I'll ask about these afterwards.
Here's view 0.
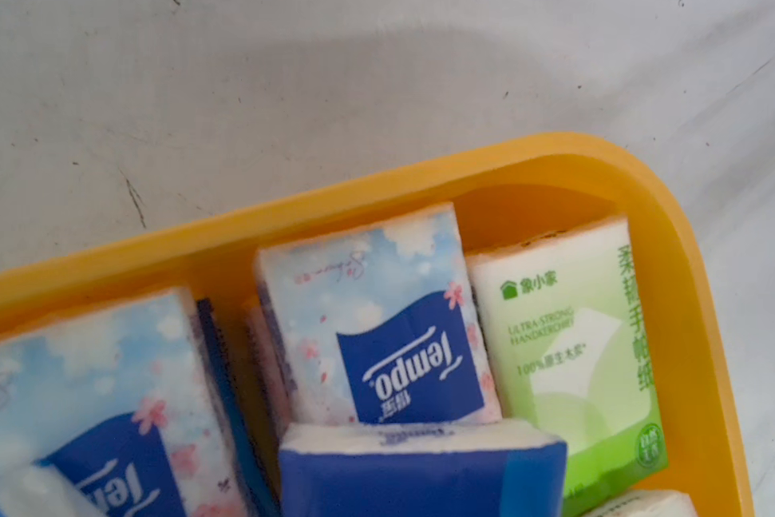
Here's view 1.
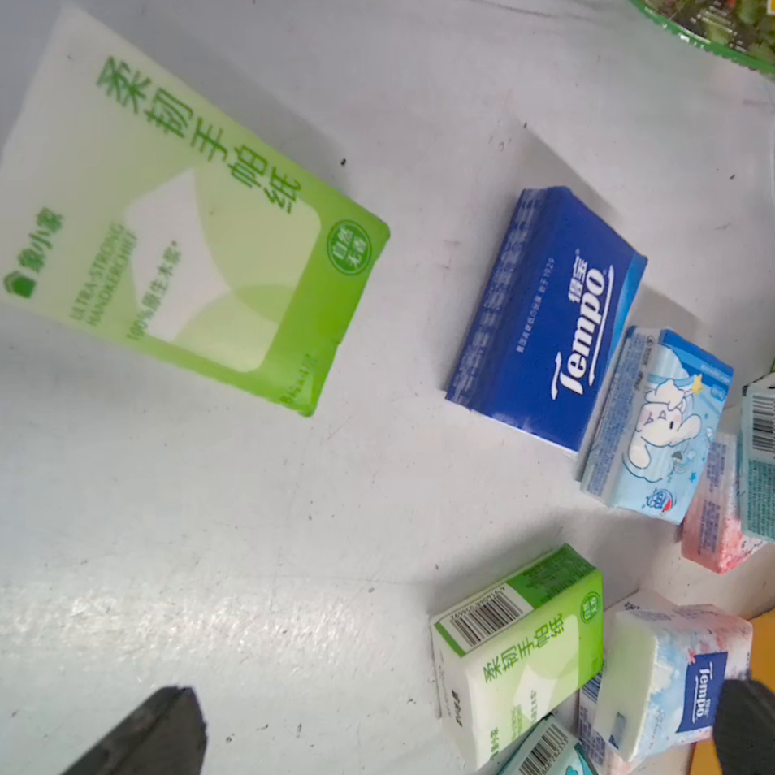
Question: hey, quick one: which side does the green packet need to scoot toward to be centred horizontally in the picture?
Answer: right

